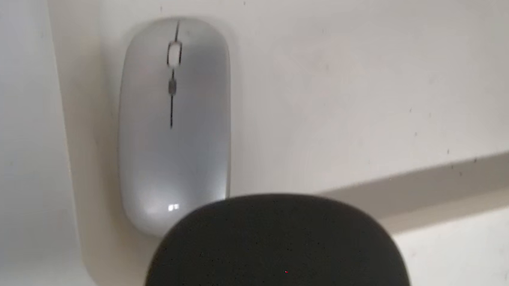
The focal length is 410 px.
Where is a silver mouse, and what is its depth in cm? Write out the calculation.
Location: (174, 81)
Opposite edges: (118, 127), (229, 127)
Span in the image = 229 - 118 = 111 px
True span ~ 5.5 cm
Distance = focal length * true span / span in the image = 410 * 5.5 / 111 = 20.3 cm
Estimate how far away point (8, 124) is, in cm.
22.7
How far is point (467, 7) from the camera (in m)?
0.252
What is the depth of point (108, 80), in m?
0.230
